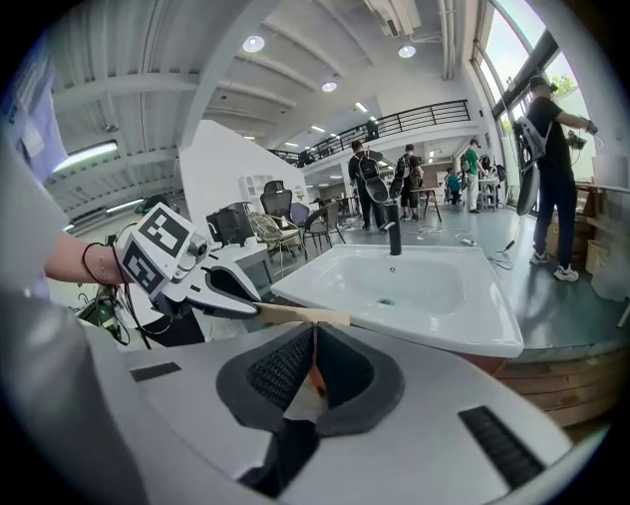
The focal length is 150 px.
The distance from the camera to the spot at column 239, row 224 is 2.48 m.
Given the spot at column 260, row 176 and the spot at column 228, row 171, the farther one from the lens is the spot at column 260, row 176.
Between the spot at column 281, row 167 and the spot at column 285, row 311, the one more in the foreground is the spot at column 285, row 311.
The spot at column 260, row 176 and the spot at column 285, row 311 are 4.59 m apart.
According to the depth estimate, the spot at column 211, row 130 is 2.68 m from the camera.
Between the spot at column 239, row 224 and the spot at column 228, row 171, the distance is 1.93 m.
